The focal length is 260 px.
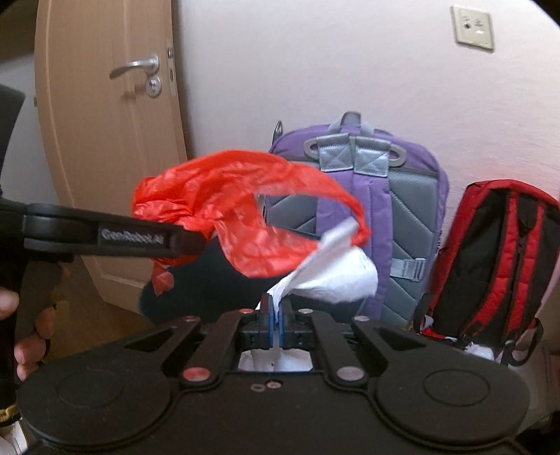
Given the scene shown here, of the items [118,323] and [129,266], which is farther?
[118,323]

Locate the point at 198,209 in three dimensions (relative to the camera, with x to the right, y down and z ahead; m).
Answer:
(-0.062, -0.022, 0.204)

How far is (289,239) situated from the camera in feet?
0.67

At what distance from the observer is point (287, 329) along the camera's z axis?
9.4cm

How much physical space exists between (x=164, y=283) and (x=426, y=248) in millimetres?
372

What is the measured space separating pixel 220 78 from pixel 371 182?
48.5 cm

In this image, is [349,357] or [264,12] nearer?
[349,357]

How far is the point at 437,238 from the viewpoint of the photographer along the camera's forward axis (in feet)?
1.18

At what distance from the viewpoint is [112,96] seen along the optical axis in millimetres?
579

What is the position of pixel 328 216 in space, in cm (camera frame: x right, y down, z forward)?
(7.8, -3.0, 38.5)

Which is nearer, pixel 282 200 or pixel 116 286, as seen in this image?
pixel 282 200

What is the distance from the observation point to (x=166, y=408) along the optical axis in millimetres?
42

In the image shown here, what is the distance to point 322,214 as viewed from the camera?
0.39 m

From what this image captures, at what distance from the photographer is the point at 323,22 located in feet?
1.30

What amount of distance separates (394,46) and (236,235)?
0.47 meters

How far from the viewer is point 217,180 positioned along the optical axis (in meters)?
0.20

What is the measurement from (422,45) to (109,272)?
1.36 meters
